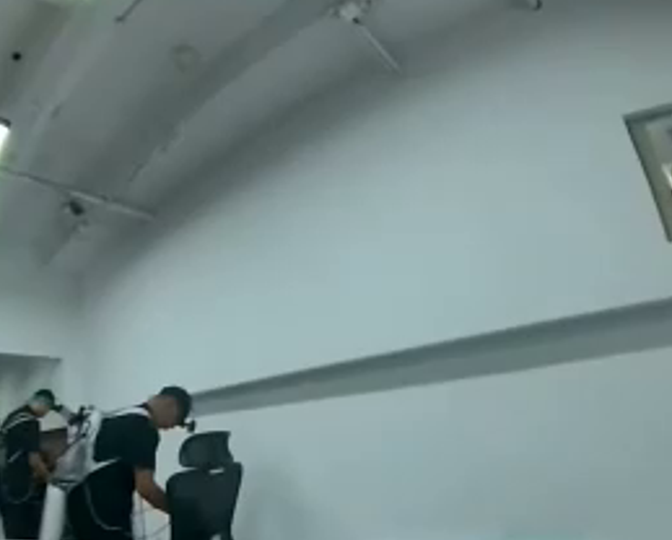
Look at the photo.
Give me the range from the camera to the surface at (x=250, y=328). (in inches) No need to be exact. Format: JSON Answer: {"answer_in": 88}
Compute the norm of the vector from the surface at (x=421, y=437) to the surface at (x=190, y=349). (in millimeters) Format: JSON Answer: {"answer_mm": 1664}
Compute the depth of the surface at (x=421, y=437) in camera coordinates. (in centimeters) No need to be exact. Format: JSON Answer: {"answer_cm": 164}
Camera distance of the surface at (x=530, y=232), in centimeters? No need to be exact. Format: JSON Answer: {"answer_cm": 149}
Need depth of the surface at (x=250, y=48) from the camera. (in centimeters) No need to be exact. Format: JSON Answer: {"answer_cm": 217}
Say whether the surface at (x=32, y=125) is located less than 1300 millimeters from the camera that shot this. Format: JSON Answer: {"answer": false}
